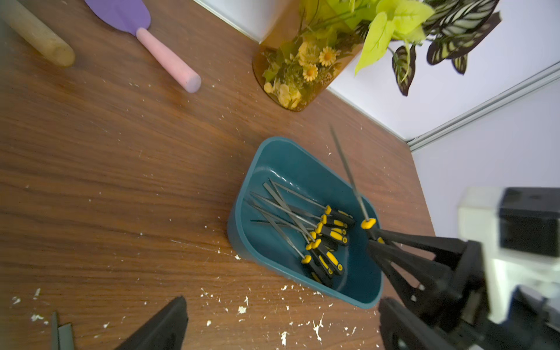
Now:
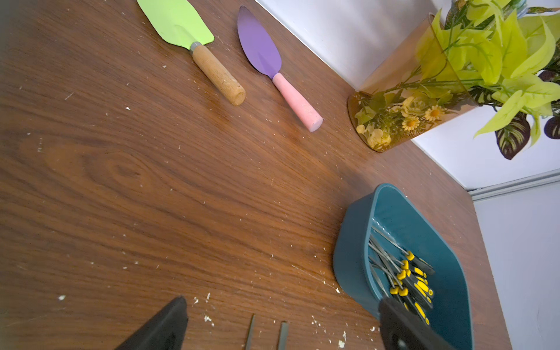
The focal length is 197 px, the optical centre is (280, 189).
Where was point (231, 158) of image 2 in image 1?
[72, 132]
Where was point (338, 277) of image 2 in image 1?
[232, 243]
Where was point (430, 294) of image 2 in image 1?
[344, 242]
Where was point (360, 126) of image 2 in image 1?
[267, 84]
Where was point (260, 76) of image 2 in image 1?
[120, 34]
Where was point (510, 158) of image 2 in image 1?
[406, 94]
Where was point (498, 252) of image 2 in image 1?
[433, 193]
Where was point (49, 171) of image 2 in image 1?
out of view
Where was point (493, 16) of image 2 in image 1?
out of view
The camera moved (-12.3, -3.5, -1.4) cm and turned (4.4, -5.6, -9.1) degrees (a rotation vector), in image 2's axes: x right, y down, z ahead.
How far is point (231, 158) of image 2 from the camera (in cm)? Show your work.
Match in image 1: (72, 132)
Lens distortion: small
Without the rotation = (72, 132) rotated by (-4.4, 5.6, 9.1) degrees = (122, 125)
Disparity in x = 122 − 231 = -109 px
Pixels from centre = 122 − 280 = -158 px
Depth = (focal length × move right − pixels from centre × move ahead) / disparity = (197 × (-12.3) − (-158) × (-1.4)) / (-109) = (-2423.1 − 221.2) / (-109) = -2644.3 / (-109) = 24.3 cm
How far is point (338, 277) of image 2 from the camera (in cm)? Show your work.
Match in image 1: (232, 243)
Lens distortion: small, but non-square pixels can throw off triangulation
Estimated depth ≈ 25.6 cm
